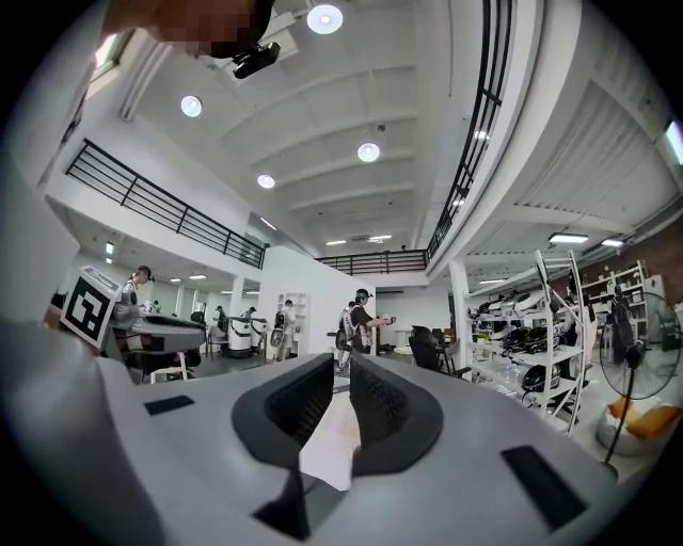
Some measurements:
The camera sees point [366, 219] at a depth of 7.8m.
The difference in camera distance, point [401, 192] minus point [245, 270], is 1.2m.
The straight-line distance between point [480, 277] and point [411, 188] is 4.3m.
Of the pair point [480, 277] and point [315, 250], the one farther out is point [315, 250].
